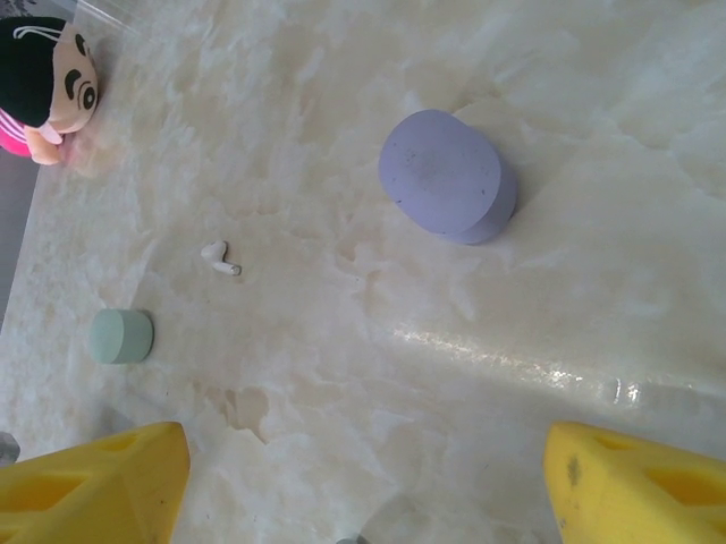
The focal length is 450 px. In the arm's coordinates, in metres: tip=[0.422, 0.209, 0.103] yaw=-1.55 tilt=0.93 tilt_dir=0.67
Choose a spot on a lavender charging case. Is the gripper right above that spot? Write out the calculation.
Lavender charging case: pixel (442, 172)
Where the gripper would land: (520, 420)
Gap right in the picture ≈ -0.010 m
Gap up in the picture ≈ 0.089 m
Picture right, in the arm's axes = (cos(yaw), sin(yaw)) = (cos(-1.55), sin(-1.55)) = (0.021, -1.000)
Picture up, in the arm's axes = (-sin(yaw), cos(yaw)) = (1.000, 0.021)
Move = gap right × picture right + gap up × picture up = -0.010 × (0.021, -1.000) + 0.089 × (1.000, 0.021) = (0.089, 0.012) m
Goal = tip + move = (0.422, 0.209) + (0.089, 0.012) = (0.511, 0.221) m
Distance to move = √(0.089² + 0.012²) = 0.090 m
Lined up (within 0.02 m)? 0.090 ≥ 0.02, so no
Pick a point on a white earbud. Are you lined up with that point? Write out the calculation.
White earbud: pixel (212, 254)
Where the gripper would land: (520, 420)
Gap right in the picture ≈ -0.183 m
Gap up in the picture ≈ 0.096 m
Picture right, in the arm's axes = (cos(yaw), sin(yaw)) = (cos(-1.55), sin(-1.55)) = (0.021, -1.000)
Picture up, in the arm's axes = (-sin(yaw), cos(yaw)) = (1.000, 0.021)
Move = gap right × picture right + gap up × picture up = -0.183 × (0.021, -1.000) + 0.096 × (1.000, 0.021) = (0.092, 0.185) m
Goal = tip + move = (0.422, 0.209) + (0.092, 0.185) = (0.514, 0.394) m
Distance to move = √(0.092² + 0.185²) = 0.207 m
Lined up (within 0.02 m)? 0.207 ≥ 0.02, so no
